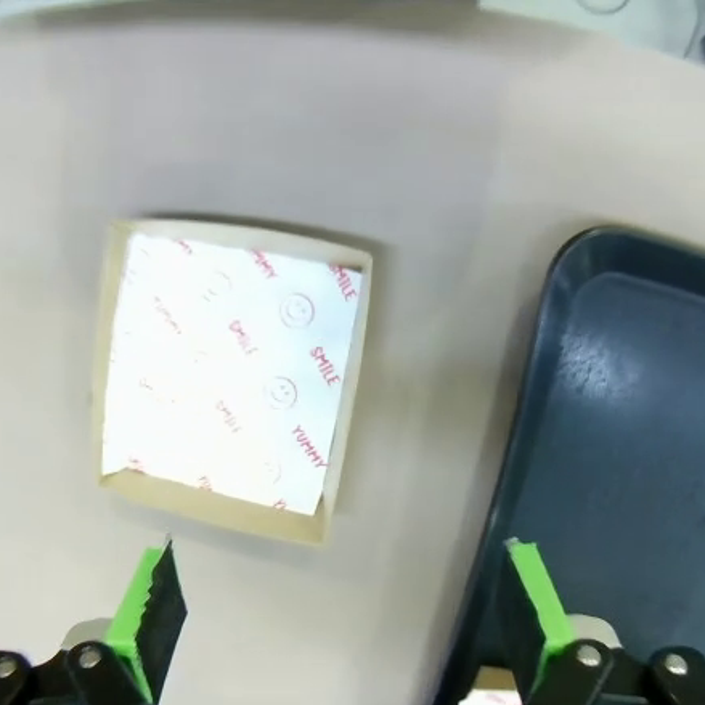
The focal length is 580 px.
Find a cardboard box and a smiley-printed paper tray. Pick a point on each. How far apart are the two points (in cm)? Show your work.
Cardboard box: pixel (195, 498), depth ~ 31.4 cm
Smiley-printed paper tray: pixel (232, 325), depth ~ 29.5 cm
Difference in the image plane ~ 9.6 cm
Depth difference = 31.4 - 29.5 = 1.9 cm
Total distance = sqrt(difference in the image plane**2 + depth difference**2) = sqrt(9.6**2 + 1.9**2) = 9.8 cm
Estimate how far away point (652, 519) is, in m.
0.271
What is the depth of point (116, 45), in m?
0.271
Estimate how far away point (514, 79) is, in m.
0.239
